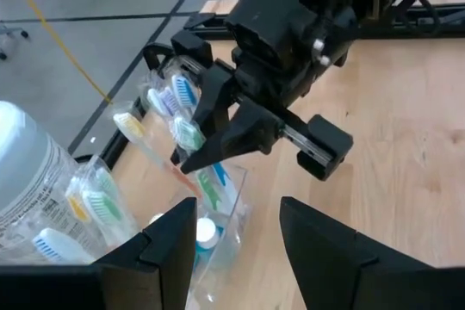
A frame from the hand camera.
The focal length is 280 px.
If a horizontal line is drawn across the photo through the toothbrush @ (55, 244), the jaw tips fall above it.
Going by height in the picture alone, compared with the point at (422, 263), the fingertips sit higher.
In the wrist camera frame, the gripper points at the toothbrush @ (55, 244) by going down.
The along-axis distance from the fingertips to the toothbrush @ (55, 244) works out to 51 mm.
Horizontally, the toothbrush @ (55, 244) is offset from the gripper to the left.
